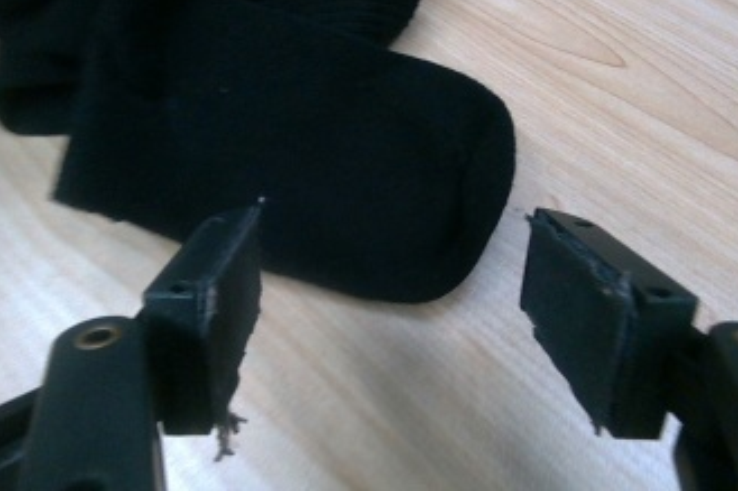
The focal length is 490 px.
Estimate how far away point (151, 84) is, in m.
0.152
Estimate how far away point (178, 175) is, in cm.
14.8
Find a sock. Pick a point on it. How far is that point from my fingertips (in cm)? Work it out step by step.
Where the fingertips would meet: pixel (383, 250), depth ~ 11.2 cm
Sock: pixel (245, 106), depth ~ 15.4 cm
Forward = object depth - fingertip depth = 15.4 - 11.2 = 4.2 cm
Right of the fingertips ~ -4.0 cm
Down from the fingertips ~ -4.3 cm
Straight-line distance = sqrt(forward**2 + right**2 + down**2) = sqrt(4.2**2 + (-4.0)**2 + (-4.3)**2) = 7.2 cm
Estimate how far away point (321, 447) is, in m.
0.128
